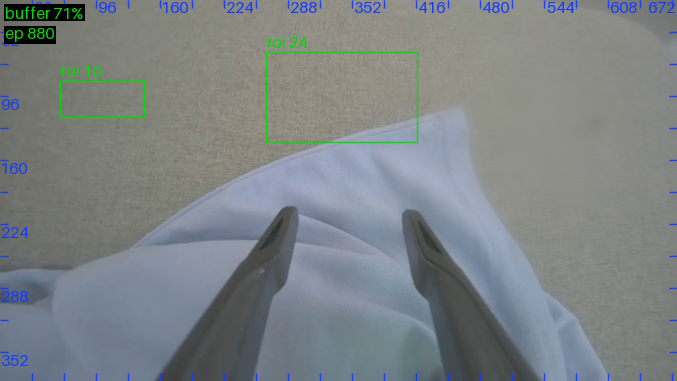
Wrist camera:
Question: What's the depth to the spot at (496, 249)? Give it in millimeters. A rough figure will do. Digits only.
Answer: 149

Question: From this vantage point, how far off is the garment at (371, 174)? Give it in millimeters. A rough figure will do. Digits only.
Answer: 170

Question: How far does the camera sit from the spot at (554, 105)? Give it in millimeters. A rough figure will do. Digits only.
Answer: 201

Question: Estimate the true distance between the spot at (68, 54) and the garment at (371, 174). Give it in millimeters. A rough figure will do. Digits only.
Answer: 257

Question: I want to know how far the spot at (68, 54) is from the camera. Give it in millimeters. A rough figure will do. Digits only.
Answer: 198

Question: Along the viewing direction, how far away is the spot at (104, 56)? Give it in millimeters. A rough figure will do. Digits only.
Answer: 198

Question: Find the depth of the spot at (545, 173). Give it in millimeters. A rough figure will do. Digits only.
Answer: 185

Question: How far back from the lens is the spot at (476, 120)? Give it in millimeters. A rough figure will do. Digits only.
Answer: 191

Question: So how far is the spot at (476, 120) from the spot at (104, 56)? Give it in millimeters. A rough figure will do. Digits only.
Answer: 288

